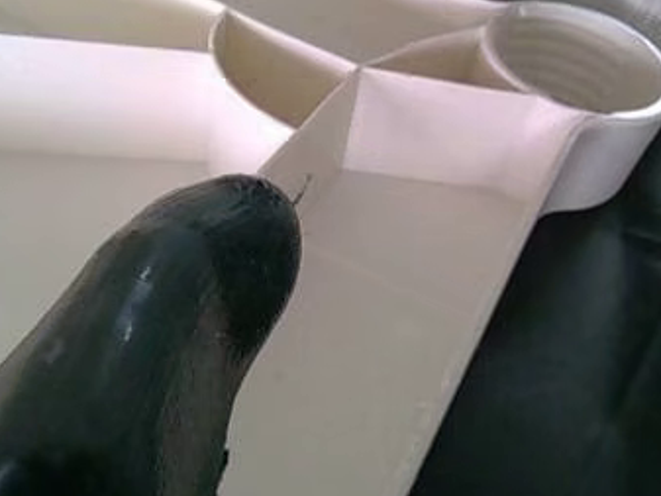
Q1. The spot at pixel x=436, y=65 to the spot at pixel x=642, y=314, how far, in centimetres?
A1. around 8.6 cm

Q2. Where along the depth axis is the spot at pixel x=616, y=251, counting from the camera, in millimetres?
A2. around 217 mm

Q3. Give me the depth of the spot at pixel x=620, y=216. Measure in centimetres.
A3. around 22.7 cm

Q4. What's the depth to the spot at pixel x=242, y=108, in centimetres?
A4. around 19.1 cm

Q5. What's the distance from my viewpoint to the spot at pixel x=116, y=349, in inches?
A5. around 2.6 in

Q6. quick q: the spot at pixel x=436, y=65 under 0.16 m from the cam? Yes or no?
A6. no

